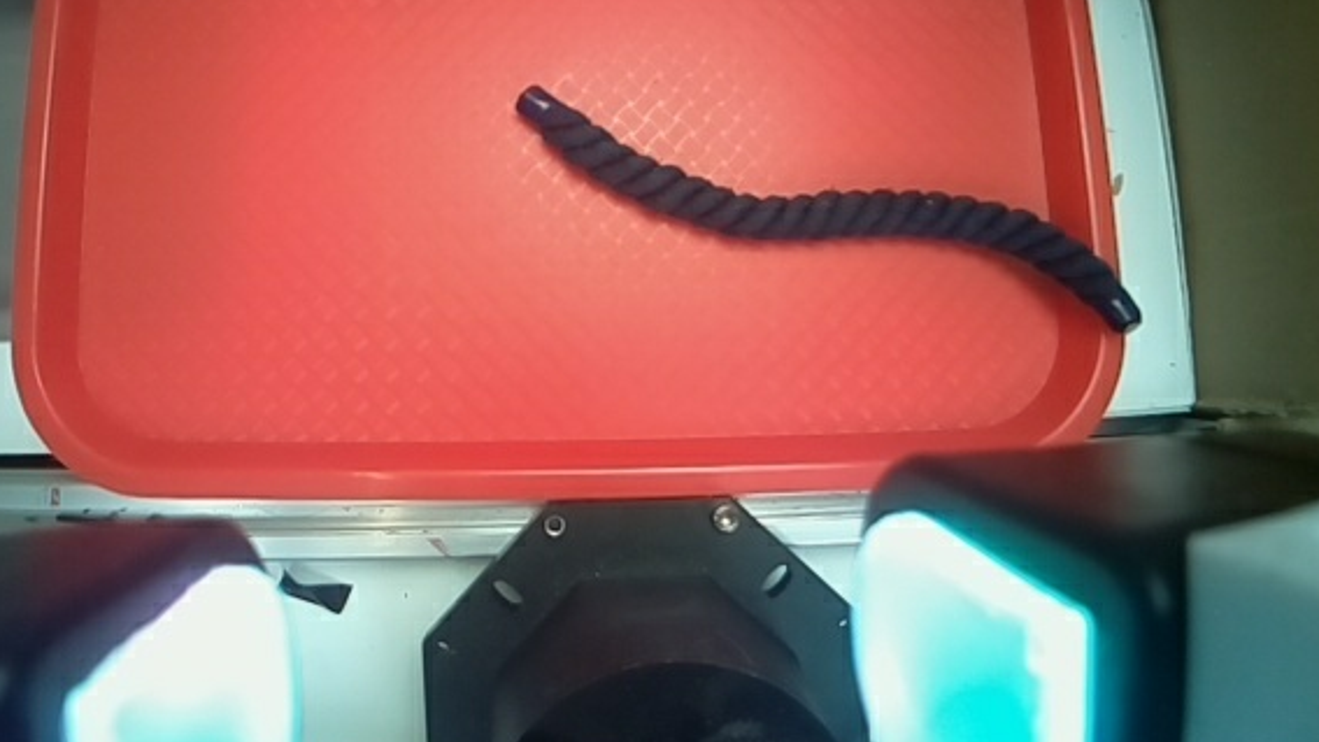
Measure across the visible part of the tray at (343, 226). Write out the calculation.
Actual span ≈ 41.0 cm
Opposite edges: (29, 111), (1099, 111)
Apparent span = 1099 − 29 = 1070 px
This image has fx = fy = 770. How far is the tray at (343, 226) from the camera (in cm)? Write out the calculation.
Depth = focal length × actual span ÷ apparent span = 770 × 41.0 ÷ 1070 = 29.5 cm
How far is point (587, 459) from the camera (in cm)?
27.4
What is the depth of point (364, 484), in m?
0.27
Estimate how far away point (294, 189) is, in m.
0.29
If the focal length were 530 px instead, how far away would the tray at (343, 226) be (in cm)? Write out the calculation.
Depth = focal length × actual span ÷ apparent span = 530 × 41.0 ÷ 1070 = 20.3 cm
